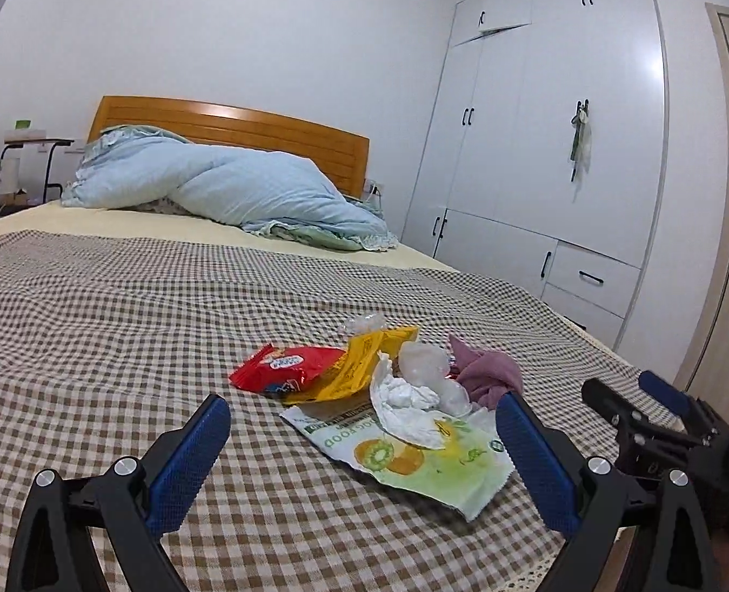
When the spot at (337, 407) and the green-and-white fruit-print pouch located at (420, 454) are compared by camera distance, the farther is the spot at (337, 407).
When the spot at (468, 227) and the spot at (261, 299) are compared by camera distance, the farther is the spot at (468, 227).
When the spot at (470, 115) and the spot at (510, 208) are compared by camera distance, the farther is the spot at (470, 115).
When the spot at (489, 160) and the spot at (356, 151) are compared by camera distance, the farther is the spot at (356, 151).
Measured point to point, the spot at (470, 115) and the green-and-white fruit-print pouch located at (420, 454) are 7 feet apart.
